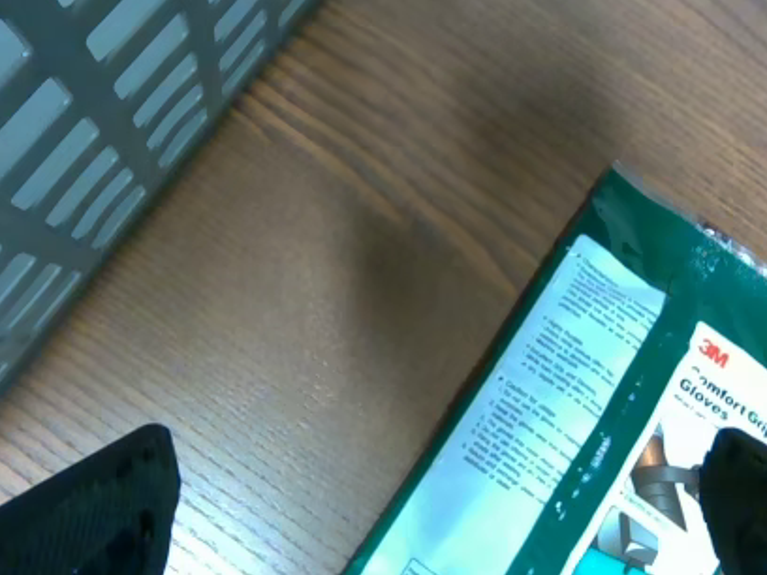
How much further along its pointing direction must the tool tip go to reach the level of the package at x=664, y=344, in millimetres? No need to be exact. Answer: 161 mm or so.
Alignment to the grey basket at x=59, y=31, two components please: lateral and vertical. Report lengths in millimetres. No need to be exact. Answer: 73 mm left and 58 mm up in the gripper's own frame.
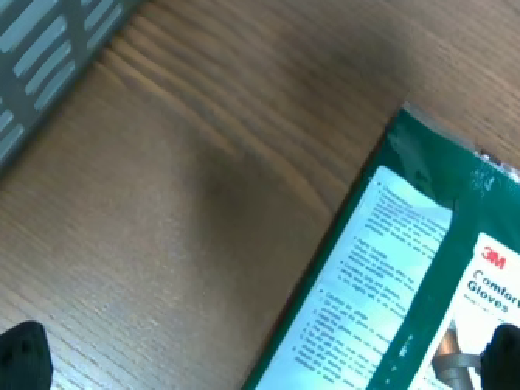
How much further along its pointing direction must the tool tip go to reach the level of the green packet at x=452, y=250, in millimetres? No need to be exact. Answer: 163 mm or so.
